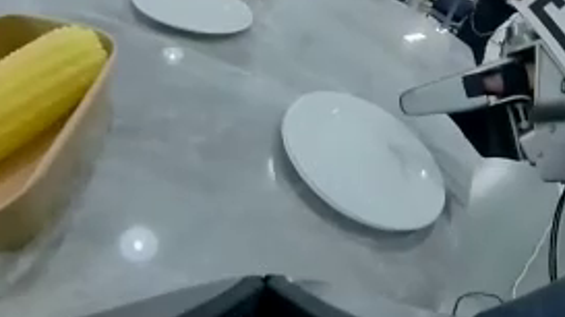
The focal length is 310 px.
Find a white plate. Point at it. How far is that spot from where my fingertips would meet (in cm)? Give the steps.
Where the fingertips would meet: pixel (280, 269), depth ≈ 11.0 cm
White plate: pixel (354, 154), depth ≈ 26.2 cm
Forward = object depth − fingertip depth = 26.2 − 11.0 = 15.2 cm
Right of the fingertips ≈ 7.5 cm
Down from the fingertips ≈ -2.8 cm
Distance = √(forward² + right² + down²) = √(15.2² + 7.5² + (-2.8)²) = 17.2 cm
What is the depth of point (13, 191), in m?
0.149
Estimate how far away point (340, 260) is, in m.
0.190
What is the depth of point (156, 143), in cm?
21.5
